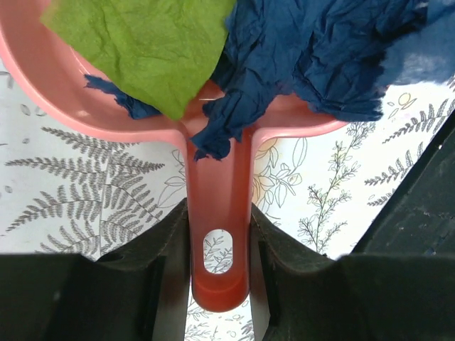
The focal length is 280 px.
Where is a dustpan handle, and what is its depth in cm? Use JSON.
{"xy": [218, 185], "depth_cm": 11.4}
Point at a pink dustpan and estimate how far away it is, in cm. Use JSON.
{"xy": [45, 67], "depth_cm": 9.9}
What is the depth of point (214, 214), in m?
0.118
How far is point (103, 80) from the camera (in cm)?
11.4
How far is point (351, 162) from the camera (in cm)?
17.6
